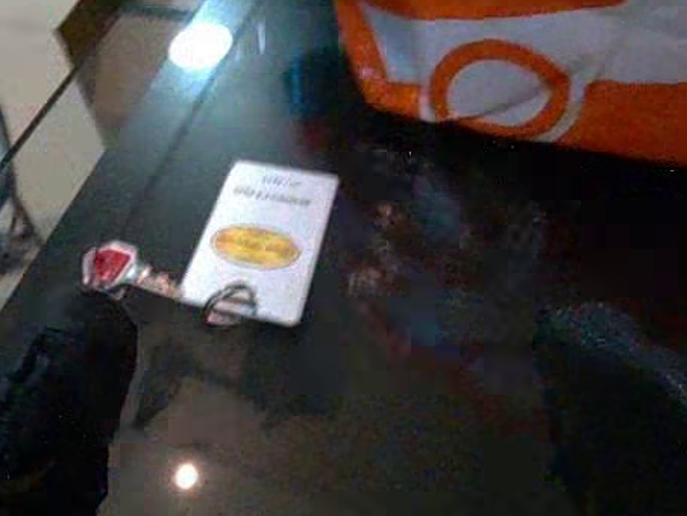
<question>When you look at this picture and think about how far things are from the camera, which would you say is nearer, the spot at (628,398) or the keys at (155,280)?
a) the spot at (628,398)
b) the keys at (155,280)</question>
<answer>a)</answer>
<question>Quick check: how far is the white rectangular tag at (261,239) from the keys at (155,280)?
a) 0.048 metres
b) 0.078 metres</question>
<answer>a)</answer>
<question>Which one is farther, camera-wise: the spot at (196,134) or the spot at (226,269)?
a) the spot at (226,269)
b) the spot at (196,134)</question>
<answer>b)</answer>
<question>Is the gap between the camera and the white rectangular tag at (261,239) smaller than 0.2 metres?
a) Yes
b) No</question>
<answer>b)</answer>
<question>Which is the closer of the two, the spot at (416,114) or the spot at (624,495)?
a) the spot at (624,495)
b) the spot at (416,114)</question>
<answer>a)</answer>
<question>Tell me the distance between the camera and the spot at (423,25).
a) 0.520 metres
b) 0.068 metres
c) 0.134 metres
d) 0.264 metres</question>
<answer>d)</answer>
